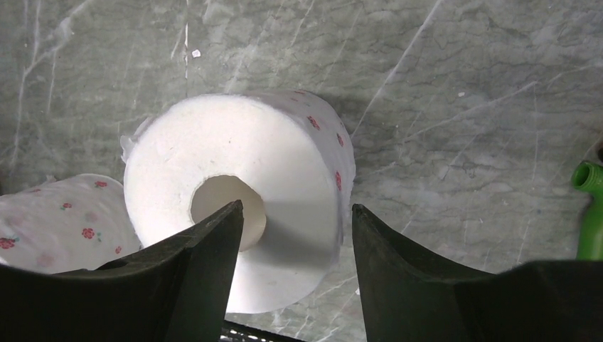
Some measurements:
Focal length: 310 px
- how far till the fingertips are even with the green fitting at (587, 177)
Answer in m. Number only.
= 0.051
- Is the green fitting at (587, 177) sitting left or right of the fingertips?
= right
